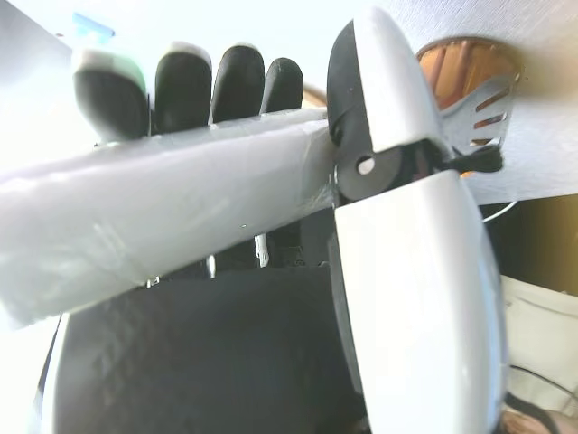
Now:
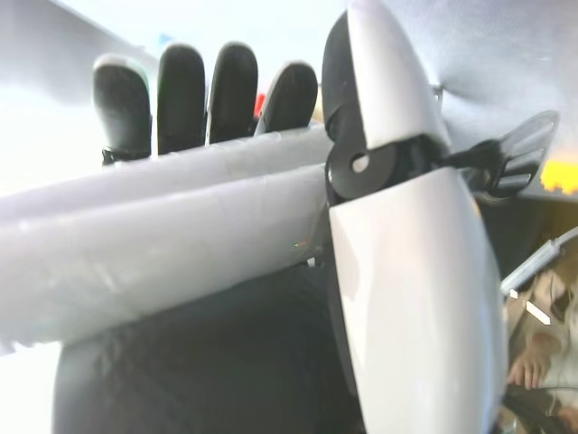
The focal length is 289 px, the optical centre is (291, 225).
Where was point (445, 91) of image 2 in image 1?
hidden
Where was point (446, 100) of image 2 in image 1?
hidden
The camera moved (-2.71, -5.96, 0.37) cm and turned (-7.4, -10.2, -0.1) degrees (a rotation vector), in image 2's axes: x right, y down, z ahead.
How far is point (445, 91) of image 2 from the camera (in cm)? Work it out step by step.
In image 1: hidden, so can't triangulate
Depth by eye ~ 18.2 cm
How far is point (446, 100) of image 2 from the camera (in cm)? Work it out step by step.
In image 1: hidden, so can't triangulate
Depth by eye ~ 19.8 cm
